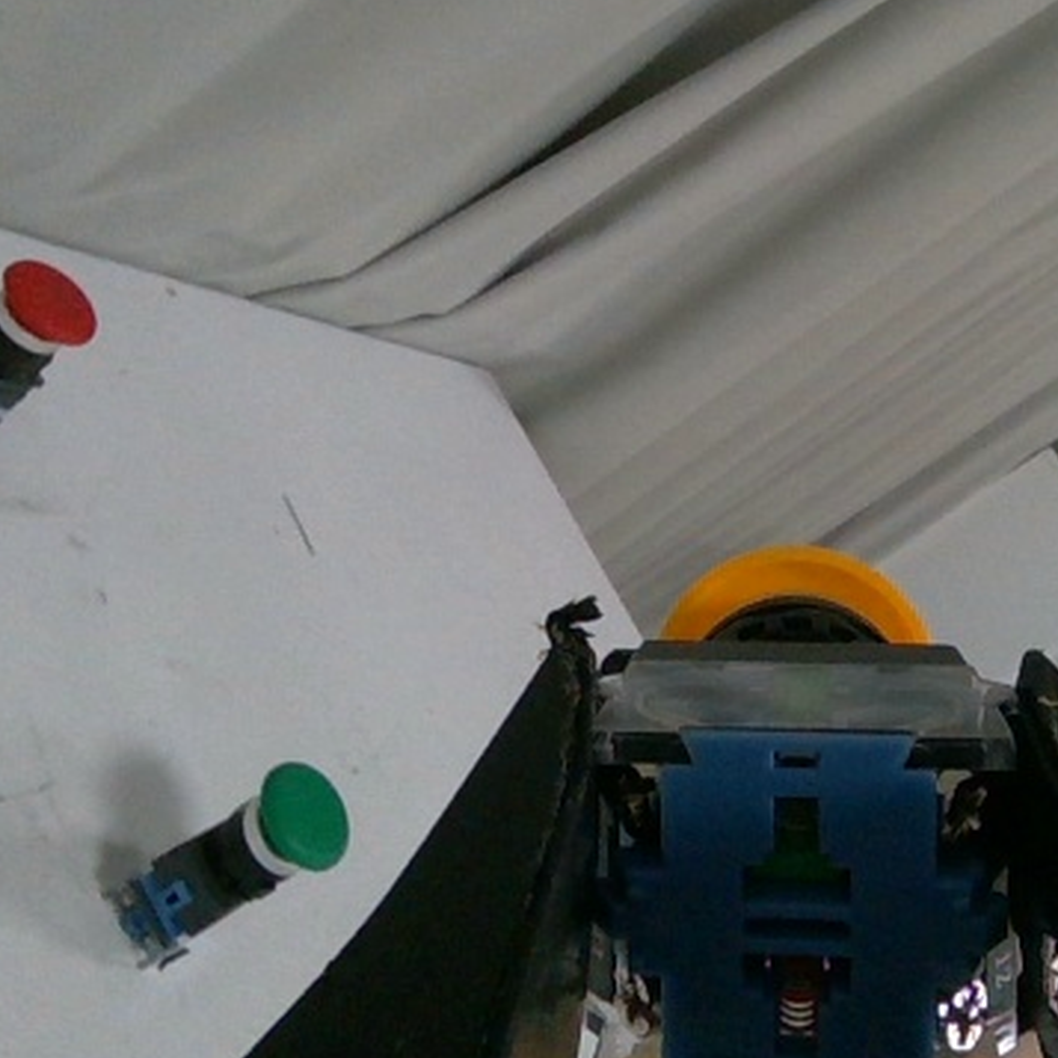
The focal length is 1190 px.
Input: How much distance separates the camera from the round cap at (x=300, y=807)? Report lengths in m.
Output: That's 0.397 metres.
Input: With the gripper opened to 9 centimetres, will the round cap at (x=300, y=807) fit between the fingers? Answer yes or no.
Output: Yes.
